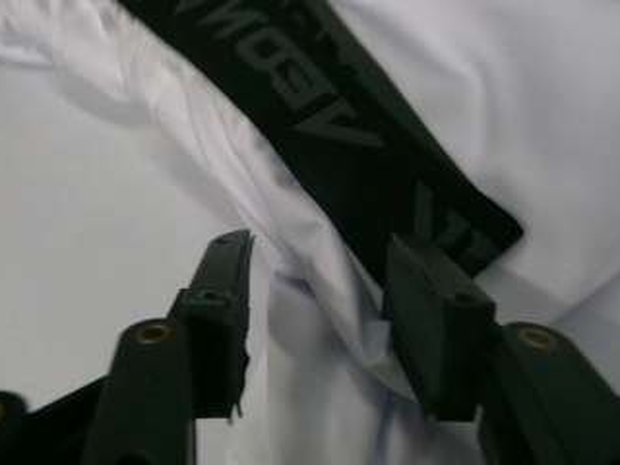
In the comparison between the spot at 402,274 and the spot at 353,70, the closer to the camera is the spot at 402,274.
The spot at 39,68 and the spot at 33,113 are 3.5cm apart.
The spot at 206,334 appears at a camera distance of 6.9cm.
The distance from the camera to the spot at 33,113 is 23.2cm.
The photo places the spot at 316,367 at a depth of 10.4cm.
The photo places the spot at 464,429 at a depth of 9.1cm.
